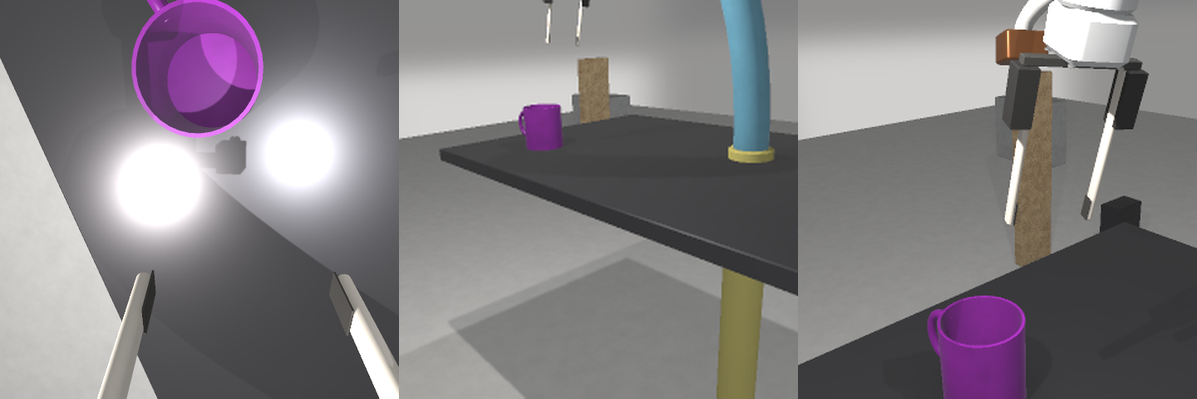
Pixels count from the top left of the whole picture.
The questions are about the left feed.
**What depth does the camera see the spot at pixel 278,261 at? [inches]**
14.3 in

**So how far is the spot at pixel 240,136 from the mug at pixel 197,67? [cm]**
7.5 cm

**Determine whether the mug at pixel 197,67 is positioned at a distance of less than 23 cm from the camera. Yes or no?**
no

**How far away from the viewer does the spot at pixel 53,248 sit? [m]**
1.234 m

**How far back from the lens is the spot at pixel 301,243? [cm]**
35.6 cm

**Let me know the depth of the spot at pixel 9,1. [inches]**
13.4 in

